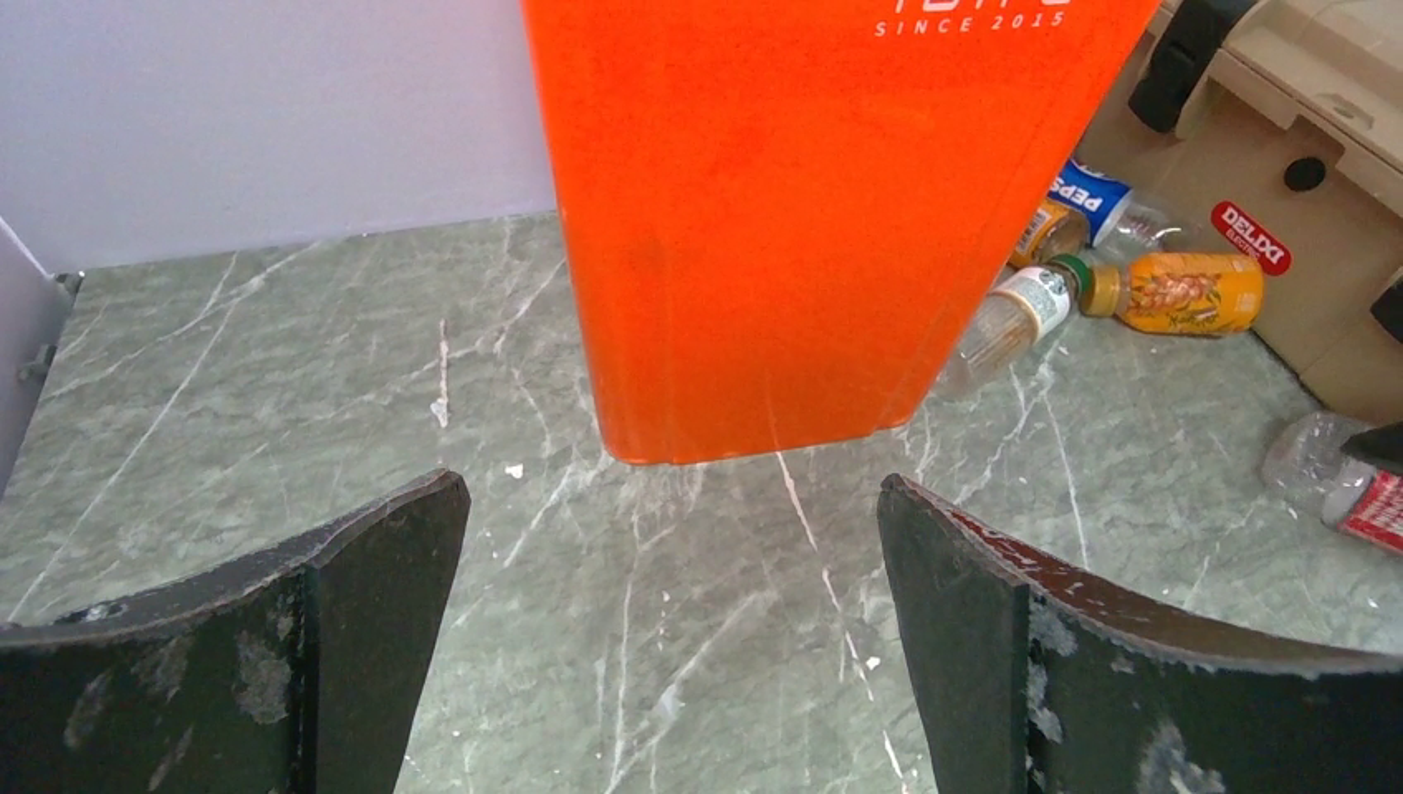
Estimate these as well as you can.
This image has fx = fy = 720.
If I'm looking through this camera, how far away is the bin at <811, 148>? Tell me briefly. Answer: From the lens, the bin at <811, 148> is about 12 inches away.
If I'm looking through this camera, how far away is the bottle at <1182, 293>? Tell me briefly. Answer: From the lens, the bottle at <1182, 293> is about 21 inches away.
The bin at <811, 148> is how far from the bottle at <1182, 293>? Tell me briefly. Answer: A string stretched from the bottle at <1182, 293> to the bin at <811, 148> would measure 16 inches.
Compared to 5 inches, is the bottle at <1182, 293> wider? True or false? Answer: False
